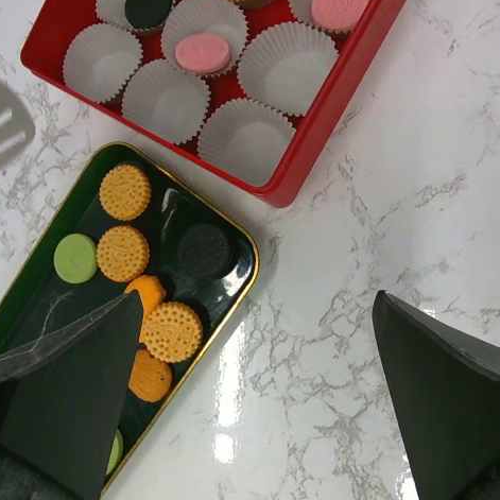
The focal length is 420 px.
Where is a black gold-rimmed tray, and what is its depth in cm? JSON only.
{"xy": [39, 303], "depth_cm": 38.4}
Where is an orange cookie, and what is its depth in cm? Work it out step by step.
Pixel: (121, 247)
Edge pixels: (123, 225), (123, 281)
Size in the image = 281 - 225 = 56 px
Physical size: about 4.7 cm
Distance from the camera = focal length * physical size / size in the image = 420 * 4.7 / 56 = 35.2 cm
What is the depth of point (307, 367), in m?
0.32
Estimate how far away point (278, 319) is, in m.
0.32
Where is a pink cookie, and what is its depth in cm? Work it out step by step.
Pixel: (204, 53)
Edge pixels: (175, 53), (229, 53)
Size in the image = 229 - 175 = 54 px
Physical size: about 4.5 cm
Distance from the camera = focal length * physical size / size in the image = 420 * 4.5 / 54 = 35.0 cm
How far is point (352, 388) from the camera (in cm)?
30.5
